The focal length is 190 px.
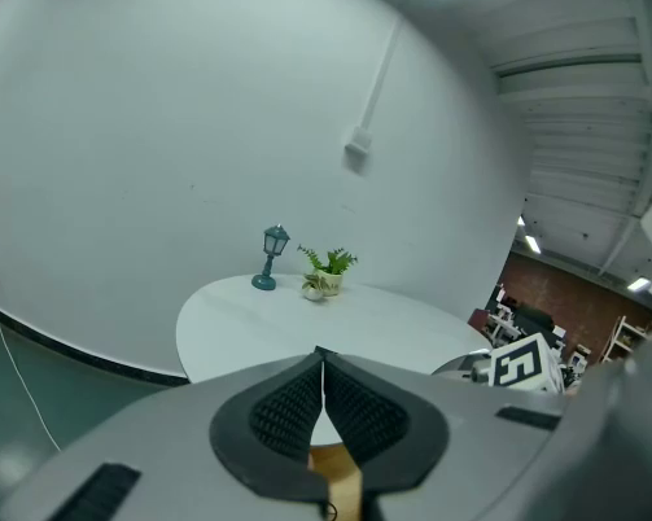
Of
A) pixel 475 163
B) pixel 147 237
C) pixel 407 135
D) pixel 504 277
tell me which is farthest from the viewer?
pixel 504 277

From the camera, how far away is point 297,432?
77mm

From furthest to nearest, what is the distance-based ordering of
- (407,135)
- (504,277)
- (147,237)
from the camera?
(504,277), (407,135), (147,237)

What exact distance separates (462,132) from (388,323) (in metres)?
1.189

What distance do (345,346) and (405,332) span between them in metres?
0.274

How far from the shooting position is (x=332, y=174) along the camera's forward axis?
2.420ft

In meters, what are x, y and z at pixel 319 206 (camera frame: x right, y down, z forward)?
(-0.026, -0.214, 0.760)

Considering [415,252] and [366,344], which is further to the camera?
[415,252]

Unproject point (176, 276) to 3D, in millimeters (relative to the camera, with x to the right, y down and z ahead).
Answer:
(-568, 64, 640)

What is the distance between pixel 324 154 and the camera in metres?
0.703

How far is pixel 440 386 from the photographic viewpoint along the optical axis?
6.7 cm

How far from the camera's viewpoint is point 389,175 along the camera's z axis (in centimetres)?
82.8

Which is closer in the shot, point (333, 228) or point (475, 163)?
point (333, 228)

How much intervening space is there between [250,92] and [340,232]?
0.644 metres

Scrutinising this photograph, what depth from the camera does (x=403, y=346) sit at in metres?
0.505

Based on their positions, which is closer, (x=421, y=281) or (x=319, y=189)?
(x=319, y=189)

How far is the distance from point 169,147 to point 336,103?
0.639 meters

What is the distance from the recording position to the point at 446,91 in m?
0.791

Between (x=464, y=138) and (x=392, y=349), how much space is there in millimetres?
1275

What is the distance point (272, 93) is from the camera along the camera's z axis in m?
0.562

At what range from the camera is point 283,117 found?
0.605m

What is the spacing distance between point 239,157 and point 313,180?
284 millimetres

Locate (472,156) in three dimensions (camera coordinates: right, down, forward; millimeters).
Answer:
(943, -669, 997)
